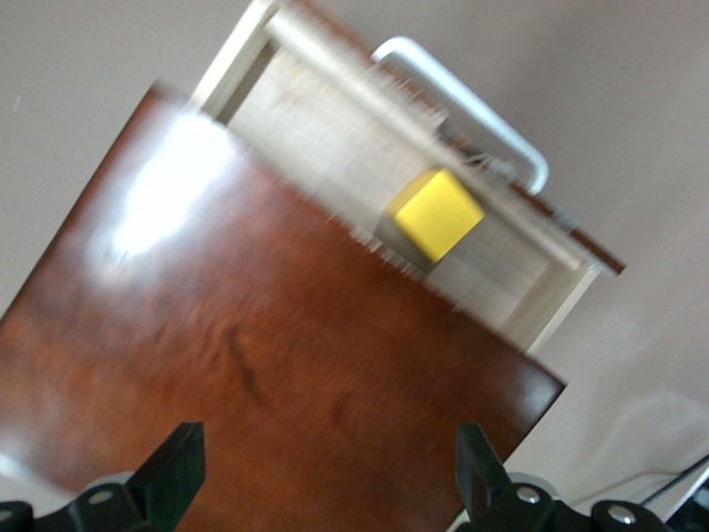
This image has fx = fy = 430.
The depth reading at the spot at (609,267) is 331 millimetres.
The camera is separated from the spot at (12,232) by 438 millimetres.
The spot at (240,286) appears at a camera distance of 270 millimetres.
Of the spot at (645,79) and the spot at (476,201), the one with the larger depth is the spot at (645,79).
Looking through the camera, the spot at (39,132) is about 420 millimetres away.
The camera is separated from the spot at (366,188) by 356 millimetres.
